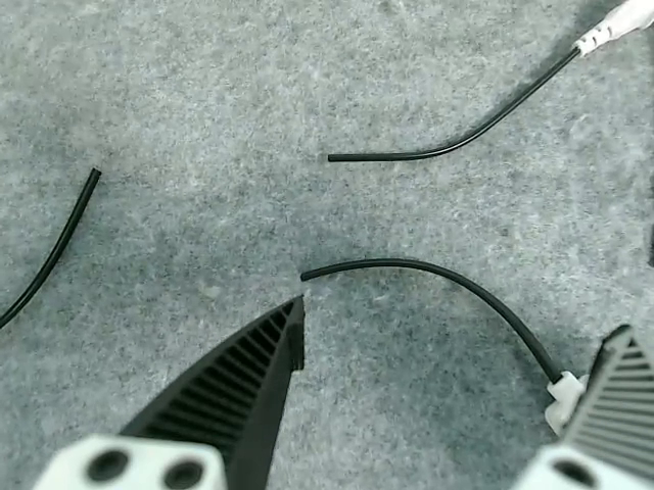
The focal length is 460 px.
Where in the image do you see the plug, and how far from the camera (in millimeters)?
[612,19], 200 millimeters

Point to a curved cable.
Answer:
(429,268)

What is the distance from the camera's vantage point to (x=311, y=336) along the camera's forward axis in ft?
0.664

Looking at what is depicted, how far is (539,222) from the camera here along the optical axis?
201 mm

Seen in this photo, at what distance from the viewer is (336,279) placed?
0.205 meters

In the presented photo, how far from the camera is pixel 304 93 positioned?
222 mm

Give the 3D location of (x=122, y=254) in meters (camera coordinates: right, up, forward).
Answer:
(-0.096, -0.005, 0.218)

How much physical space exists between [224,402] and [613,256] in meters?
0.179

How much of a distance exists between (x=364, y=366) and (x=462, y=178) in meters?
0.094

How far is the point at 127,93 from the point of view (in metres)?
0.231

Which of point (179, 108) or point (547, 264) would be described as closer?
point (547, 264)

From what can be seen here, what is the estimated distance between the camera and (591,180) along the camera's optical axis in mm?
202

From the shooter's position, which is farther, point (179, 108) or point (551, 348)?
point (179, 108)

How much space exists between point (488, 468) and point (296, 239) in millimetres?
125

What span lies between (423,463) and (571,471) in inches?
5.06

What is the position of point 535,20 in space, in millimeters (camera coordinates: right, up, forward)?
(98, 105, 216)

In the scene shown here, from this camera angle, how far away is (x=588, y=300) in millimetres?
194

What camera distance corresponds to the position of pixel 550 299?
196 mm

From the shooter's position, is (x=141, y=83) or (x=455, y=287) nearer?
(x=455, y=287)
